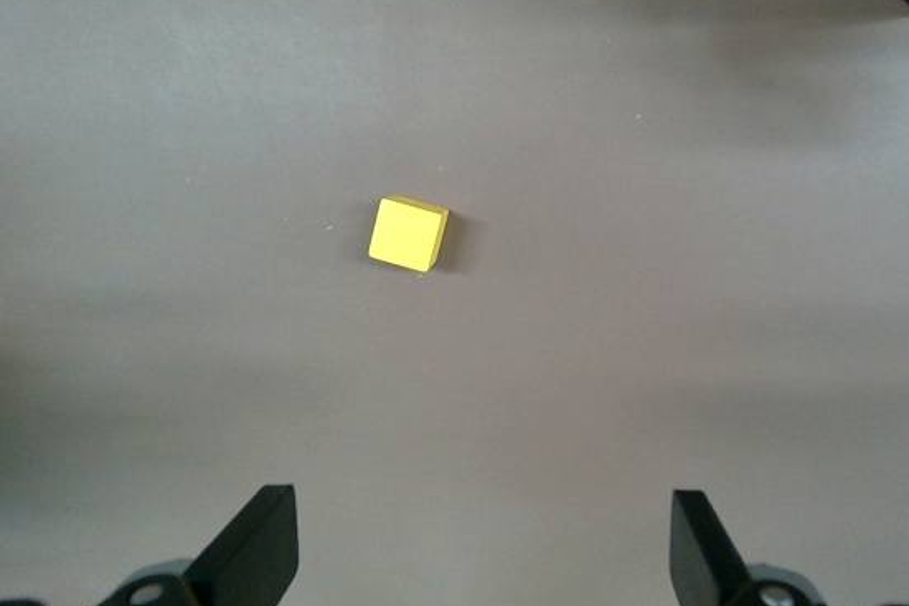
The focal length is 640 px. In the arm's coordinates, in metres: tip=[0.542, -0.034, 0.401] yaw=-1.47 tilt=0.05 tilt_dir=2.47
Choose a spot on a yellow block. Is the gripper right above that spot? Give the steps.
Yellow block: pixel (408, 228)
Going straight down, the gripper lands at: (532, 270)
Error right in the image ≈ -0.097 m
Error up in the image ≈ 0.042 m
Image right, in the arm's axes = (cos(yaw), sin(yaw)) = (cos(-1.47), sin(-1.47)) = (0.101, -0.995)
Image up, in the arm's axes = (-sin(yaw), cos(yaw)) = (0.995, 0.101)
Move = error right * image right + error up * image up = -0.097 * (0.101, -0.995) + 0.042 * (0.995, 0.101) = (0.032, 0.101) m
Goal = tip + move = (0.542, -0.034) + (0.032, 0.101) = (0.574, 0.067) m
Distance to move = sqrt(0.032^2 + 0.101^2) = 0.106 m
Lined up (within 0.02 m)? 0.106 >= 0.02, so no
